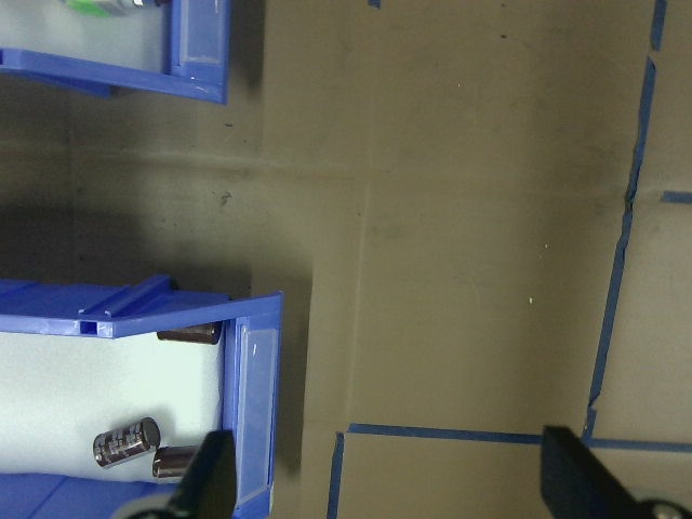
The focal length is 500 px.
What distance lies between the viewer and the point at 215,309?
36.5 cm

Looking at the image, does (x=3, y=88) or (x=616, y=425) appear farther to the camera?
(x=616, y=425)

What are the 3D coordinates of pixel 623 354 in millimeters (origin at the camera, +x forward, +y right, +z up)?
(468, 256, -89)

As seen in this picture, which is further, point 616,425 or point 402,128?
point 616,425

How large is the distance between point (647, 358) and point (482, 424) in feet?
0.54

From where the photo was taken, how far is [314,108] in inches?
16.61

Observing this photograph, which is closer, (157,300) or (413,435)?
(157,300)

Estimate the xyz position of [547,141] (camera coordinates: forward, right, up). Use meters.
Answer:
(0.431, 0.170, 0.101)

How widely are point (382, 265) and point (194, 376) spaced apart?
191 millimetres

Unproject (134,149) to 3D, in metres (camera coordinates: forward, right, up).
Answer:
(0.425, -0.184, 0.093)

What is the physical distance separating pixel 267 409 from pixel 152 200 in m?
0.20

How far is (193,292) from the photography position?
446 mm

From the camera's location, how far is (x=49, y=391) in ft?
1.43

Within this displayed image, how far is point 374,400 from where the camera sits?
472 mm

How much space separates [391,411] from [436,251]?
15.8 centimetres

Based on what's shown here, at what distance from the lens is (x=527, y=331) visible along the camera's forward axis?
0.46 meters

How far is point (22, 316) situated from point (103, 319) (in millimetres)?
49

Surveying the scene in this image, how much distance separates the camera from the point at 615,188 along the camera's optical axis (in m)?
0.44

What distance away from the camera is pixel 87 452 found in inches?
17.49

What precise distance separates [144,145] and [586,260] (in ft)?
1.32

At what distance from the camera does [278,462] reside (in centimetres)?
48.2
